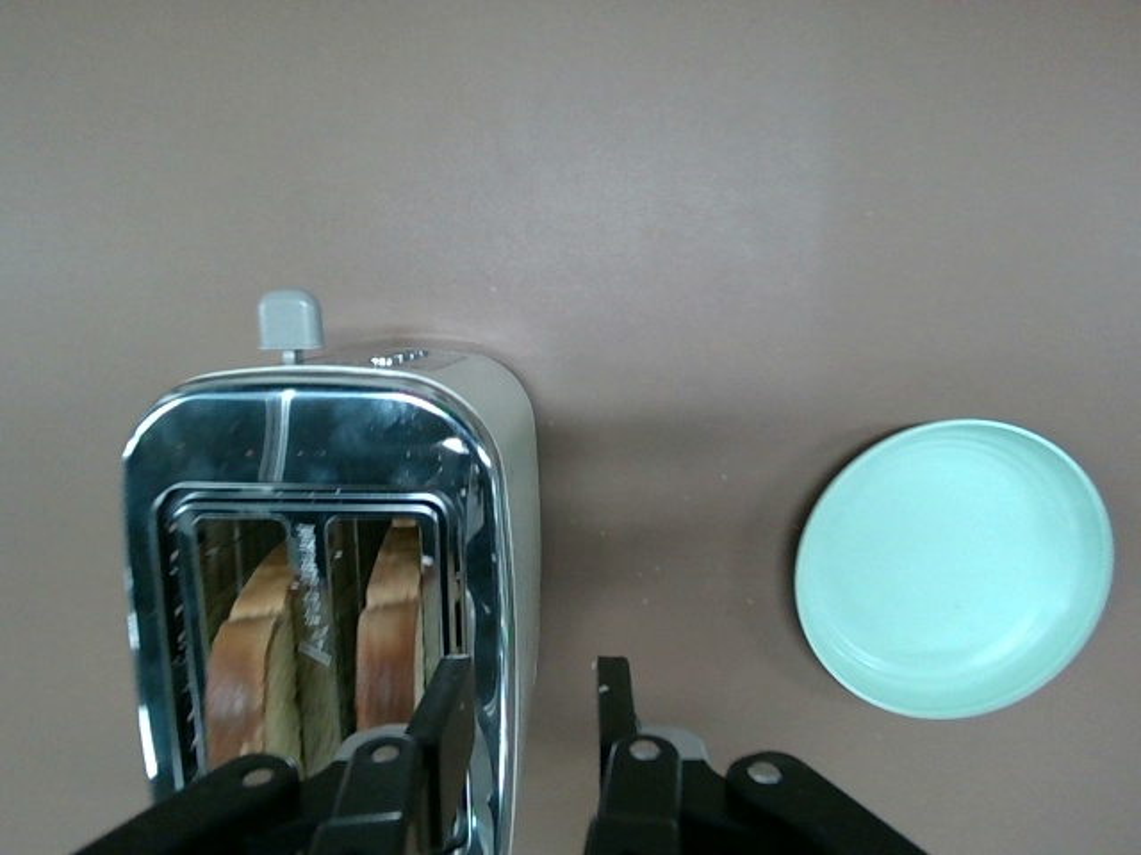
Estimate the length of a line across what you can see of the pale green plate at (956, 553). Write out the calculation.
Actual span ≈ 19.9 cm
Opposite edges: (953, 421), (953, 716)
Span in the image = 716 - 421 = 295 px
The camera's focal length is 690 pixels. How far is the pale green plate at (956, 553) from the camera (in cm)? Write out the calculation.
Depth = focal length × actual span / span in the image = 690 × 19.9 / 295 = 46.5 cm
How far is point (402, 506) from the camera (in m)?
0.263
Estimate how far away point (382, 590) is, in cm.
25.7
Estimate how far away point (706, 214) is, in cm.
41.8
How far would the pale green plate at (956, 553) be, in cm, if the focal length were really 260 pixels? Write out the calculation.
Depth = focal length × actual span / span in the image = 260 × 19.9 / 295 = 17.5 cm
